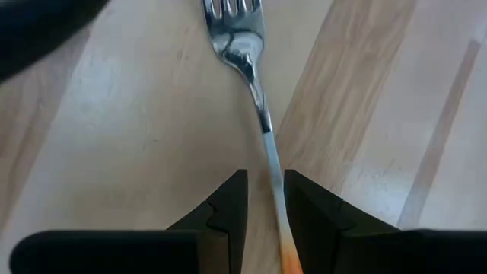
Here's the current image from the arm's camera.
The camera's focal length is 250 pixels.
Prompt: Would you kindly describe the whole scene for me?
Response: The view looks down at a wooden surface with lighter and darker bands of grain. A metal utensil lies on it, with its handle running down towards a pair of dark gripper fingers at the bottom. Part of another dark, blurry object shows in the upper left corner.

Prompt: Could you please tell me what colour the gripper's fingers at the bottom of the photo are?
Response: Black

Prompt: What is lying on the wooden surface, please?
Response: A fork is lying on the wooden surface.

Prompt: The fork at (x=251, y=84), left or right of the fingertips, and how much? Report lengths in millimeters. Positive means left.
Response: +7

